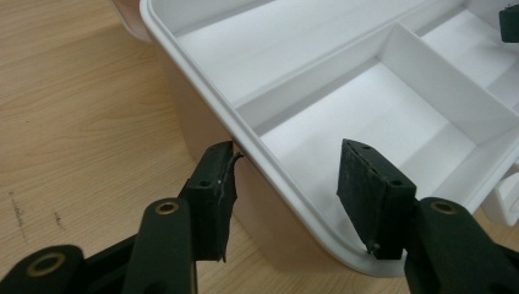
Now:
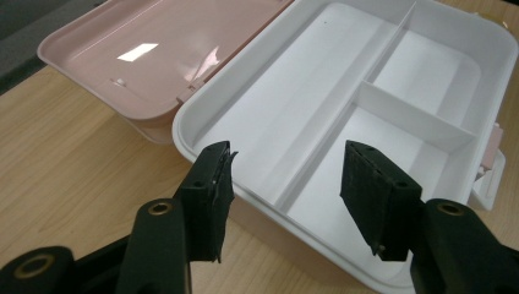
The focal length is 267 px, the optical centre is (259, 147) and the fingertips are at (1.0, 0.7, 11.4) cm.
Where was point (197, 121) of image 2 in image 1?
[181, 16]
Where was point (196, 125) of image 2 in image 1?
[180, 19]
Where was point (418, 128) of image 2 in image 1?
[449, 103]
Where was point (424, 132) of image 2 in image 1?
[454, 111]
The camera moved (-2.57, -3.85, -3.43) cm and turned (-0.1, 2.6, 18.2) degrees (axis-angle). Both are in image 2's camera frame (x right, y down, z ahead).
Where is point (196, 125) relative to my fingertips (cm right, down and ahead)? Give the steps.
In image 1: (180, 19)
Lens distortion: small
Without the rotation = (180, 19) rotated by (0.1, -2.6, -18.2) degrees = (130, 50)
Disparity in y = 50 - 125 = -75 px
Pixels from centre = 50 - 147 = -97 px
Depth = (focal length * move down - pixels from centre * move ahead) / disparity = (267 * (-3.85) - (-97) * (-3.43)) / (-75) = (-1027.95 - 332.71) / (-75) = -1360.66 / (-75) = 18.1 cm
Right of the camera = (x - centre x) * depth / focal length = (196 - 259) * 18.1 / 267 = -4.3 cm
Down from the camera = (y - centre y) * depth / focal length = (125 - 147) * 18.1 / 267 = -1.5 cm
From the fingertips = (right, down, depth) - fingertips = (-4.3, -1.5, 18.1) - (1.0, 0.7, 11.4) = (-5.3, -2.2, 6.7) cm
Is that point where the fingertips would close? no
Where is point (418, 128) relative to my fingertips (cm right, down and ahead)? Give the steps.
In image 1: (449, 103)
Lens distortion: small
Without the rotation = (449, 103) rotated by (0.1, -2.6, -18.2) degrees = (409, 50)
Disparity in y = 50 - 128 = -78 px
Pixels from centre = 50 - 147 = -97 px
Depth = (focal length * move down - pixels from centre * move ahead) / disparity = (267 * (-3.85) - (-97) * (-3.43)) / (-78) = (-1027.95 - 332.71) / (-78) = -1360.66 / (-78) = 17.4 cm
Right of the camera = (x - centre x) * depth / focal length = (418 - 259) * 17.4 / 267 = 10.4 cm
Down from the camera = (y - centre y) * depth / focal length = (128 - 147) * 17.4 / 267 = -1.2 cm
From the fingertips = (right, down, depth) - fingertips = (10.4, -1.2, 17.4) - (1.0, 0.7, 11.4) = (9.4, -1.9, 6.0) cm
Is that point where the fingertips would close? no
